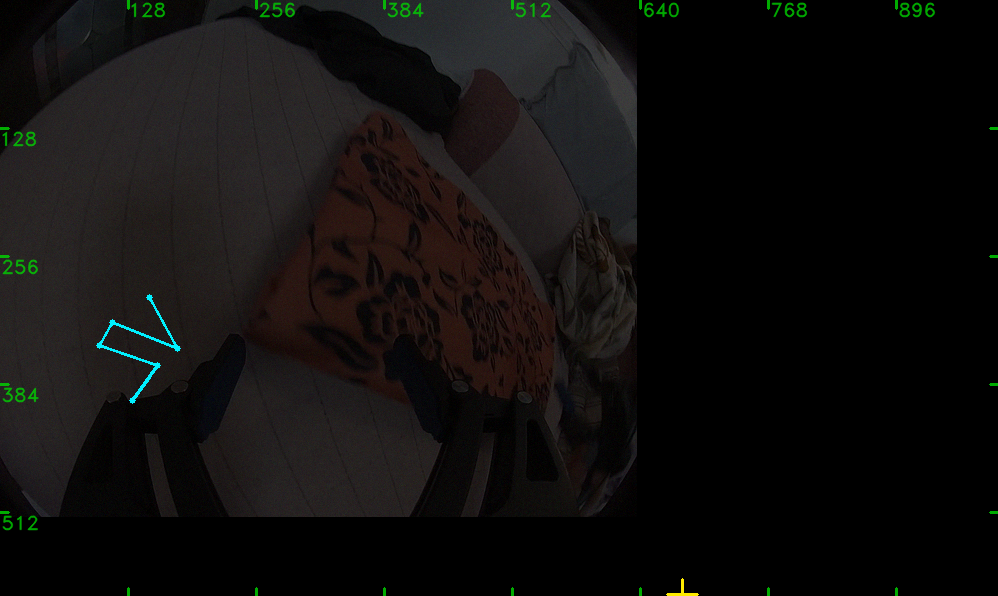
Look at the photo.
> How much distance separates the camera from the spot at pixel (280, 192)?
7.1 in
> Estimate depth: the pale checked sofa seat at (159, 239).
5.2 in
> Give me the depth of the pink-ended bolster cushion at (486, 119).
12.2 in
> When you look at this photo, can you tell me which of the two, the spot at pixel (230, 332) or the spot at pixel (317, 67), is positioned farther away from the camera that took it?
the spot at pixel (317, 67)
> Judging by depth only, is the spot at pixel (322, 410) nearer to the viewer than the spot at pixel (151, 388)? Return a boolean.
false
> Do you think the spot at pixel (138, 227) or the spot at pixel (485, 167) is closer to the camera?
the spot at pixel (138, 227)
